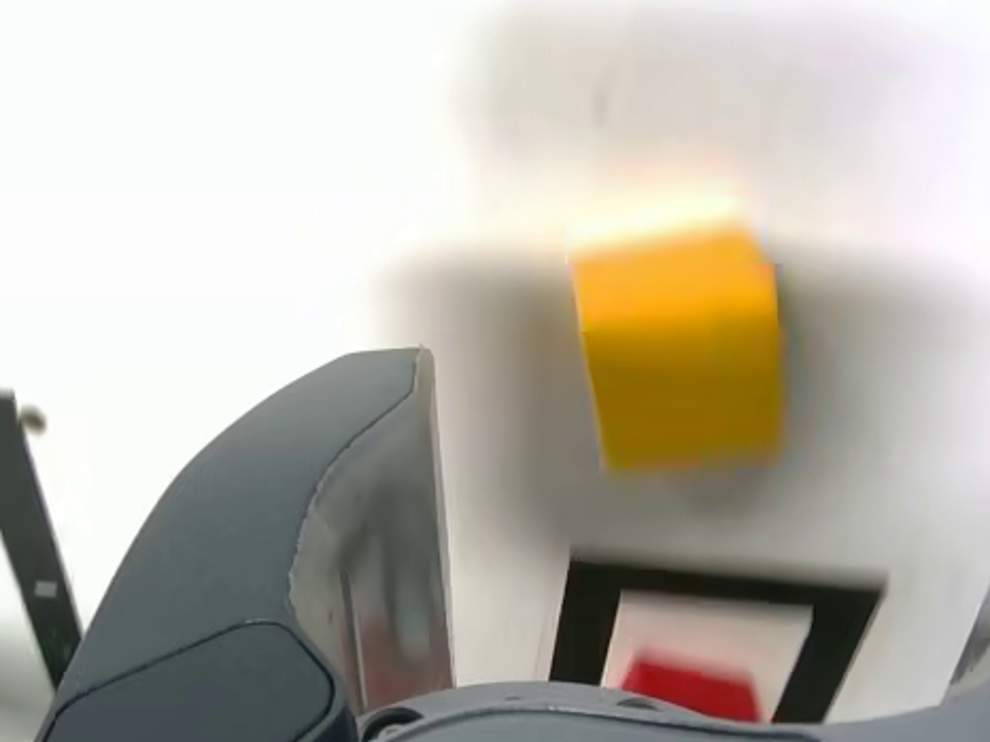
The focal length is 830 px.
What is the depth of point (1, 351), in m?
0.240
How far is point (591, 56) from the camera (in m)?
0.181
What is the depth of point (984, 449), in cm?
22.5
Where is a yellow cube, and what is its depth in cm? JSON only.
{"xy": [676, 311], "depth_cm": 17.2}
